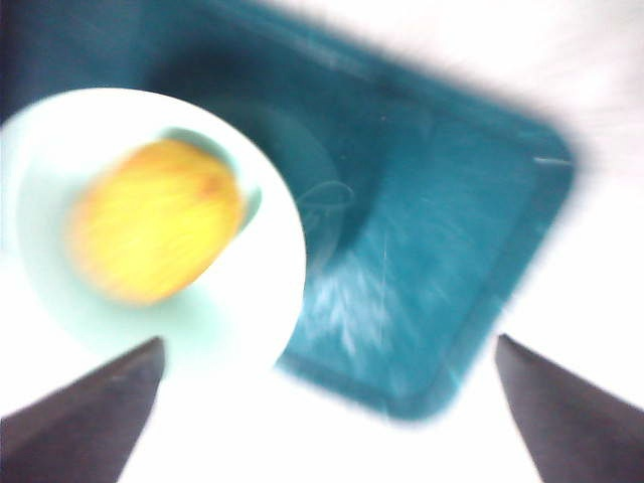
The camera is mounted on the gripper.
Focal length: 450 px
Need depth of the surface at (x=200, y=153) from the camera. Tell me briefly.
The surface at (x=200, y=153) lies at roughly 172mm from the camera.
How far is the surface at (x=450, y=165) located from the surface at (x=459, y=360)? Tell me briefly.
From the surface at (x=450, y=165) to the surface at (x=459, y=360) it is 95mm.
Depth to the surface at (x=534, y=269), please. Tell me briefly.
From where the picture was taken, the surface at (x=534, y=269) is about 207mm away.
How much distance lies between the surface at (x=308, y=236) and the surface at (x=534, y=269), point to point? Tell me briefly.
The surface at (x=308, y=236) and the surface at (x=534, y=269) sit about 104mm from each other.
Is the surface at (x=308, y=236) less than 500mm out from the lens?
Yes
